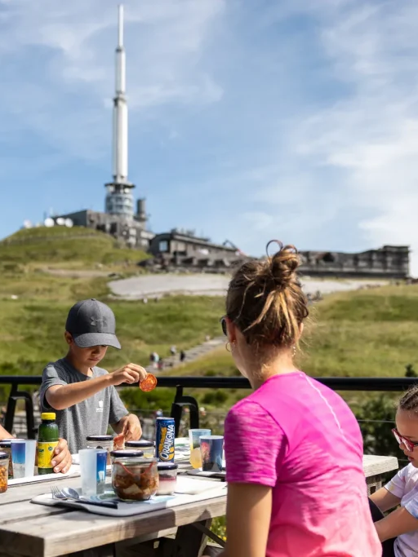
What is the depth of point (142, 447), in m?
2.559
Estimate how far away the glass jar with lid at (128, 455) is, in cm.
233.4
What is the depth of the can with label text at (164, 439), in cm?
310.4
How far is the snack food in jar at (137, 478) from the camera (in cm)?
225.2
